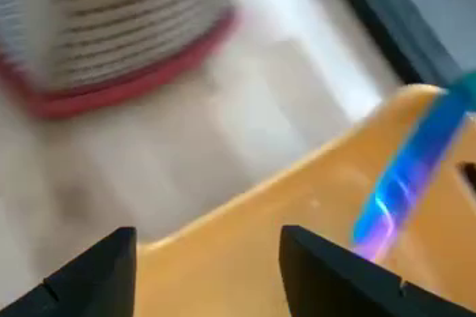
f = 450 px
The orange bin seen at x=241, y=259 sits 0.145 metres from the gripper's fingertips.
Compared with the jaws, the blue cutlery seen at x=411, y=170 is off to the right.
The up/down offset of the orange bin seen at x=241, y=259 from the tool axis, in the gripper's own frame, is 0.076 metres down.
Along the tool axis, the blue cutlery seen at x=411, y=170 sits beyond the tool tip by 0.100 metres.
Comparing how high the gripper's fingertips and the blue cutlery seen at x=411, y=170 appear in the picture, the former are lower.
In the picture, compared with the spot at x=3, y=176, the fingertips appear lower.
